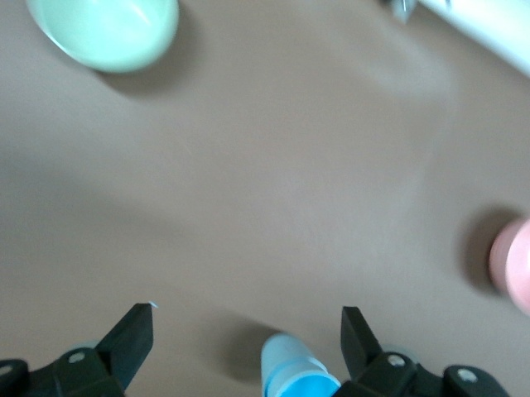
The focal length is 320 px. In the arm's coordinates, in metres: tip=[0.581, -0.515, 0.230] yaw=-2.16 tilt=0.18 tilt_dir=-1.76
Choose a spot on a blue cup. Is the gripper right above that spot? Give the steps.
Blue cup: pixel (291, 371)
Where the gripper would land: (228, 249)
Error right in the picture ≈ 0.054 m
Error up in the picture ≈ -0.104 m
Picture right, in the arm's axes = (cos(yaw), sin(yaw)) = (cos(-2.16), sin(-2.16)) = (-0.556, -0.831)
Picture up, in the arm's axes = (-sin(yaw), cos(yaw)) = (0.831, -0.556)
Move = error right × picture right + error up × picture up = 0.054 × (-0.556, -0.831) + (-0.104) × (0.831, -0.556) = (-0.116, 0.013) m
Target = tip + move = (0.581, -0.515) + (-0.116, 0.013) = (0.465, -0.502) m
Length of the move = √((-0.116)² + 0.013²) = 0.117 m
Lined up (within 0.02 m)? 0.117 ≥ 0.02, so no
